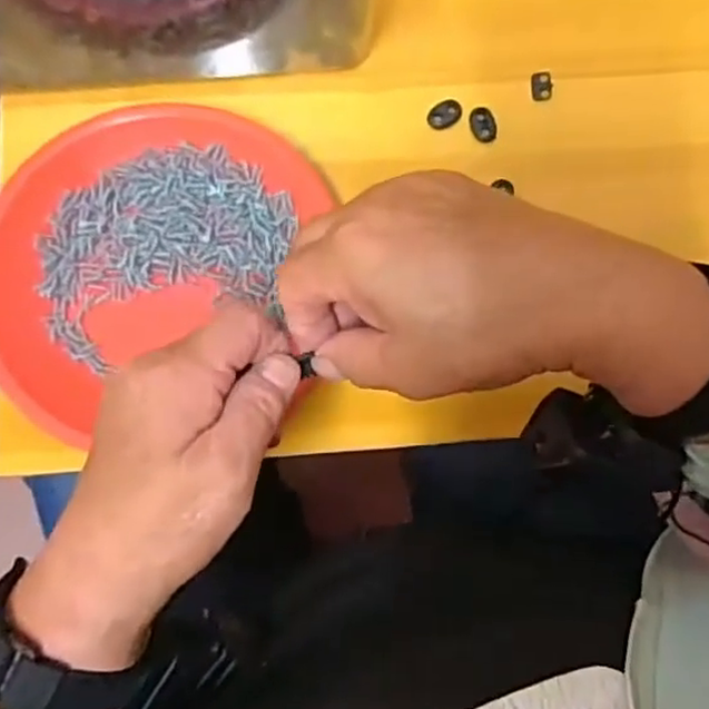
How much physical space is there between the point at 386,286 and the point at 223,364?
0.075m

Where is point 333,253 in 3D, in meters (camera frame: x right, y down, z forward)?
(-0.005, -0.033, 0.243)

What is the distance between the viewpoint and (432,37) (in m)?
0.460

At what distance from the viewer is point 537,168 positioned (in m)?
0.444

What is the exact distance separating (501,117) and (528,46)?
5.0 cm

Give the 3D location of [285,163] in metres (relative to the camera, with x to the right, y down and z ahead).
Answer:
(-0.036, -0.110, 0.436)

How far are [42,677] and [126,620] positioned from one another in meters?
0.031

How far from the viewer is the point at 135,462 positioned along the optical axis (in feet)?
0.898

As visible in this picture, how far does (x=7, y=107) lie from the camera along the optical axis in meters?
0.464

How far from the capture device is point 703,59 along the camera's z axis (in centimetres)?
43.9

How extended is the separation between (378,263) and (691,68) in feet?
1.030

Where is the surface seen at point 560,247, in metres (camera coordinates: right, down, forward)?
(0.070, -0.036, 0.243)

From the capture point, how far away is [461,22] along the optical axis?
0.462 m

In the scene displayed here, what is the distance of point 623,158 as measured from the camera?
1.441 ft

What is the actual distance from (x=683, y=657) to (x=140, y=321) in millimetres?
330

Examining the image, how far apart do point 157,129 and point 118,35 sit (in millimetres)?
65

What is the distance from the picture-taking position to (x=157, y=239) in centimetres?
43.8

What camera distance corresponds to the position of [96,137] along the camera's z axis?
1.436 feet
